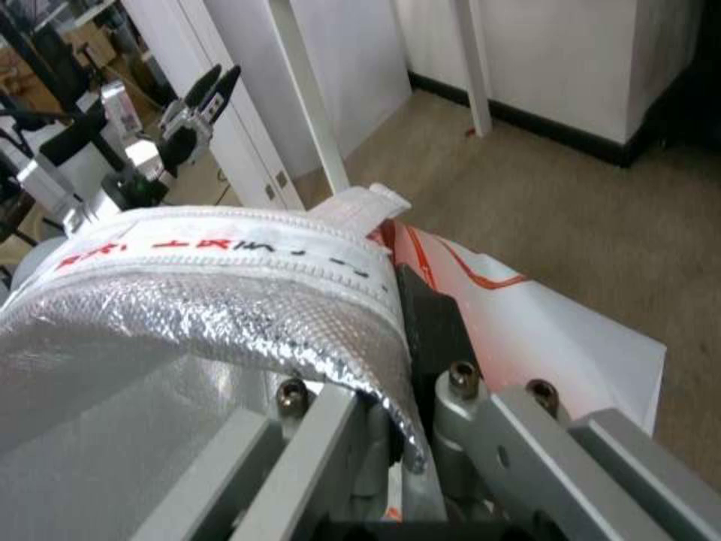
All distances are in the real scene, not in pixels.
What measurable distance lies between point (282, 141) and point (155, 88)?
2.42 meters

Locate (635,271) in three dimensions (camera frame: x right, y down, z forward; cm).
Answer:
(60.0, -0.2, 78.5)

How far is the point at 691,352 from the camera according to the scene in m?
0.67

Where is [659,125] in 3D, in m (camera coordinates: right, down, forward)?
(0.733, -0.271, 0.881)

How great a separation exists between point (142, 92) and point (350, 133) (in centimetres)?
242.0

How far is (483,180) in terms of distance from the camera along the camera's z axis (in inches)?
44.19

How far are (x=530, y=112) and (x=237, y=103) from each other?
36.12 inches

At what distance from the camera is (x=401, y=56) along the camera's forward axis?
148.8 centimetres

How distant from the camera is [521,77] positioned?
1.07 meters

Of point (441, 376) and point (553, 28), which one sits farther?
point (553, 28)

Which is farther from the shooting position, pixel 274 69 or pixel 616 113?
pixel 274 69

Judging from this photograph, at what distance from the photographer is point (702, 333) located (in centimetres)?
67.5

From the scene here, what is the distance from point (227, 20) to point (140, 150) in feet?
3.08

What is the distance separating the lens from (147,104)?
302.6 centimetres

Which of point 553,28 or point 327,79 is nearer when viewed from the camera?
point 553,28

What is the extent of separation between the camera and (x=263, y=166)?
1.26m

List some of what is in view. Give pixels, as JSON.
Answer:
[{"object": "food delivery bag", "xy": [225, 249]}]

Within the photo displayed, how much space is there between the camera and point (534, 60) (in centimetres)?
100.6
